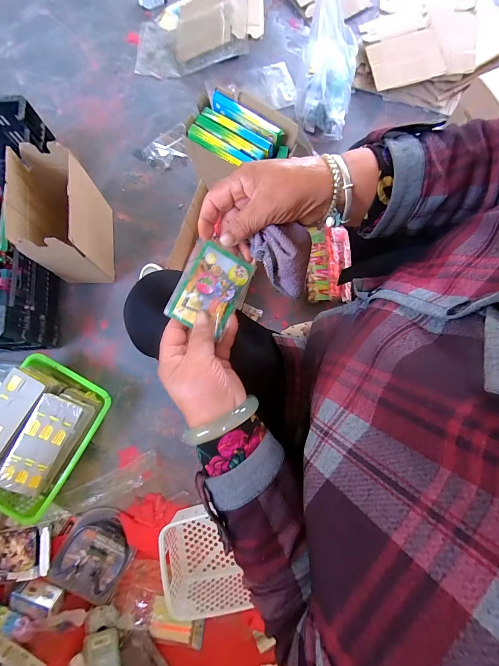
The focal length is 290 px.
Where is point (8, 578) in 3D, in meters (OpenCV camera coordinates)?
(-0.517, 0.526, 0.608)

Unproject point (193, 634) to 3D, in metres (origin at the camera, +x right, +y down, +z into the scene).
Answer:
(-0.130, 0.695, 0.653)

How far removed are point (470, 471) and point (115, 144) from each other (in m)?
1.163

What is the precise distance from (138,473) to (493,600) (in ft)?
2.410

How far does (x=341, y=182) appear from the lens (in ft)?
0.825

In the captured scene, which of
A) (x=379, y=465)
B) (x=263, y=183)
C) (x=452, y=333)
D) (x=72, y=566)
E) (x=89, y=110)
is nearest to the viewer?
(x=379, y=465)

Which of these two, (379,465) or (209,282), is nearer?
(379,465)

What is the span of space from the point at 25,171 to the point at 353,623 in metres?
0.958

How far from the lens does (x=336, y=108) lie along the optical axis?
2.897 ft

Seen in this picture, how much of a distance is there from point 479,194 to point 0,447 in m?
0.909

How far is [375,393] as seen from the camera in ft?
0.646

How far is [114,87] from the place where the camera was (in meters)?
0.978

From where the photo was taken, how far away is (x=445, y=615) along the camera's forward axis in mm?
116

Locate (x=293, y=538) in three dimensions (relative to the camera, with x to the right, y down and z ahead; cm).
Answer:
(3.7, 17.1, 23.8)

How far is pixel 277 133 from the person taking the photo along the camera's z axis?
2.195ft

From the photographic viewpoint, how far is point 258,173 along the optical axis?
0.255m

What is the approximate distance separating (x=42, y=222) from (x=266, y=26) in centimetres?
104.4

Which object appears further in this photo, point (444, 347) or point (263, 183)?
point (263, 183)

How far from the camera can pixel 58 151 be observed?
0.667 meters

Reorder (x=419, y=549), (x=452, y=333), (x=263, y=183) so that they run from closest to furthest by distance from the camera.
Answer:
1. (x=419, y=549)
2. (x=452, y=333)
3. (x=263, y=183)

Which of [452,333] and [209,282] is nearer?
[452,333]

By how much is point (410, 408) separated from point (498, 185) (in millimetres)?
244

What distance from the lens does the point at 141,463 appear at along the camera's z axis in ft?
2.334
